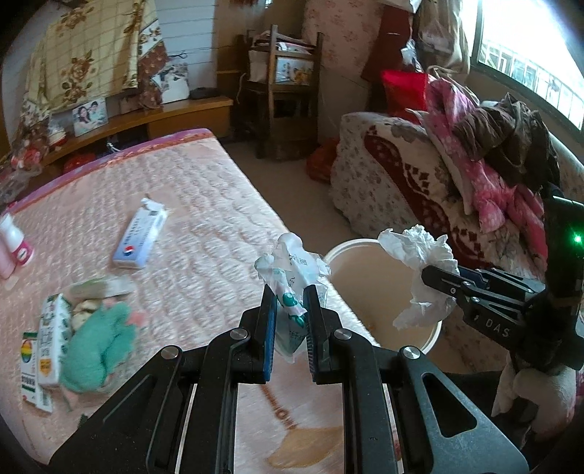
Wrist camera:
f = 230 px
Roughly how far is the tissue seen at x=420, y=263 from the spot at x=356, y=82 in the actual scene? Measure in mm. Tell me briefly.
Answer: 1577 millimeters or so.
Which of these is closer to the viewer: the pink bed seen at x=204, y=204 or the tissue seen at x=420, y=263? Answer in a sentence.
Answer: The tissue is the nearer one.
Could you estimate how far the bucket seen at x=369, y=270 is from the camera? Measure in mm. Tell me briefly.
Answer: 486 millimeters or so.
